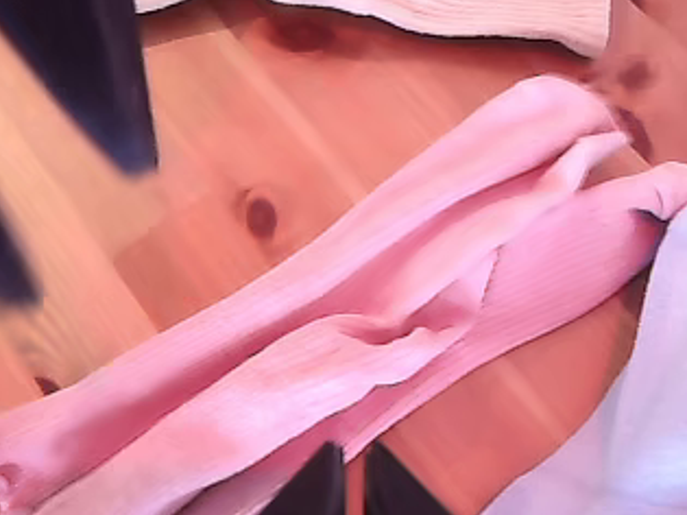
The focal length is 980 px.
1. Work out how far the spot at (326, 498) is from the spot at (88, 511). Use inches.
8.1 inches or so.
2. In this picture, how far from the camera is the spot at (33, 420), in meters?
I'd estimate 0.310 meters.
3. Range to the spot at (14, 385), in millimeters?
342 millimeters from the camera.
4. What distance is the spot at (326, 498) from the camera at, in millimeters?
110 millimeters or so.
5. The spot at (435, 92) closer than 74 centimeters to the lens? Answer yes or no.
Yes.
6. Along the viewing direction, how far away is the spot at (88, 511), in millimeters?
It's roughly 297 millimeters from the lens.
